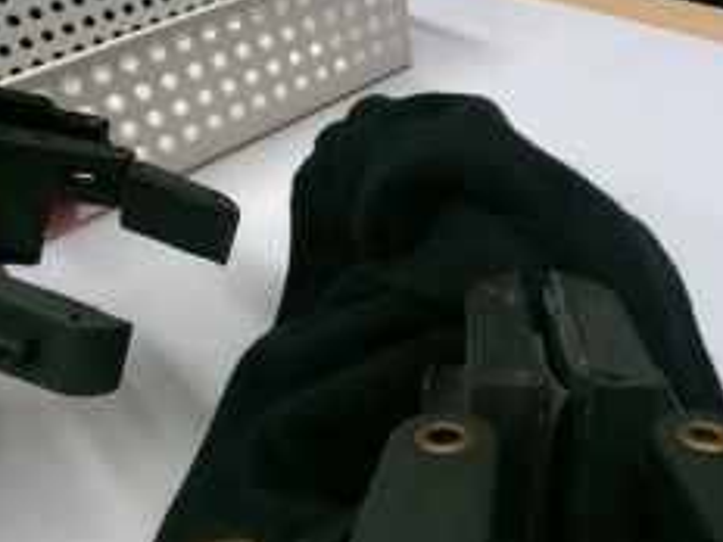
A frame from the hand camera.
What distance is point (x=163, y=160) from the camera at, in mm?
Seen from the camera, point (x=163, y=160) lies at a depth of 401 mm.
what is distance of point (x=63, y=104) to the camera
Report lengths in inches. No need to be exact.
Point (x=63, y=104) sits 14 in from the camera.
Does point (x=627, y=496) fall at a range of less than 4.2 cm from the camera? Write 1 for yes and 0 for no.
0
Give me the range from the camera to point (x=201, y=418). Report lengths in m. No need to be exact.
Point (x=201, y=418) has a depth from the camera of 0.27 m.
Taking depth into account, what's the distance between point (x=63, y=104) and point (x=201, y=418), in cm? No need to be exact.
distance from point (x=63, y=104) to point (x=201, y=418) is roughly 18 cm
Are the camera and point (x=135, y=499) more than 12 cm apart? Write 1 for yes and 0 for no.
1
